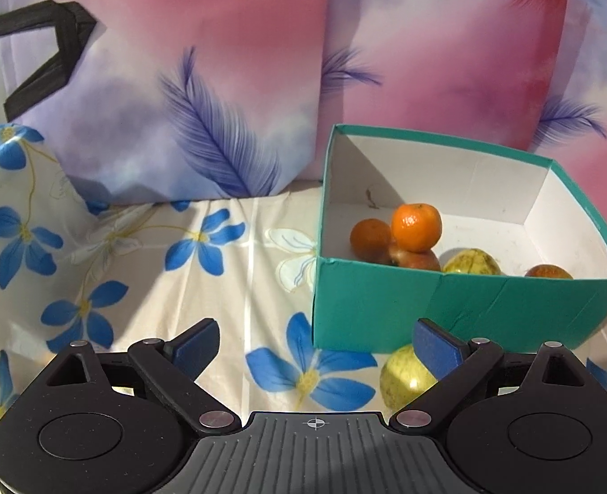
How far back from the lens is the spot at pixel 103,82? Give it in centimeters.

roughly 29.5cm

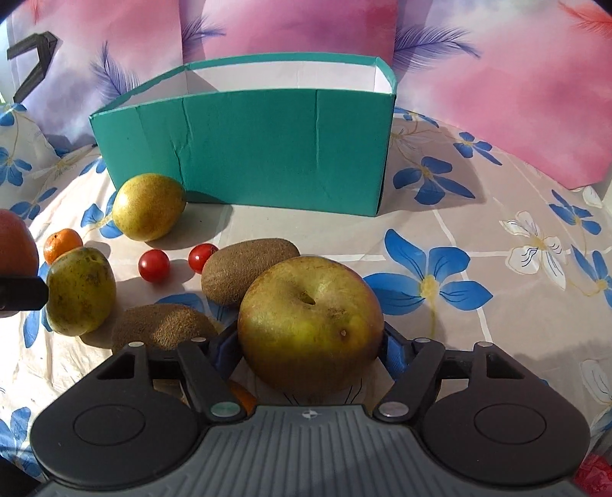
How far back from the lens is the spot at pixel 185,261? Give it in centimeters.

roughly 21.0cm

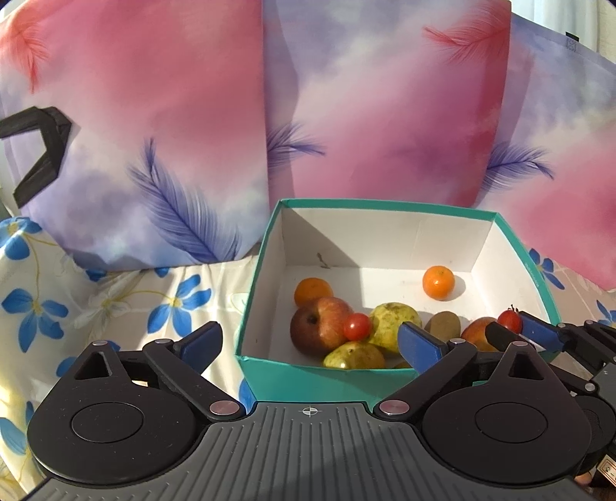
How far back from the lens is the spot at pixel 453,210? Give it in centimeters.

roughly 32.0cm

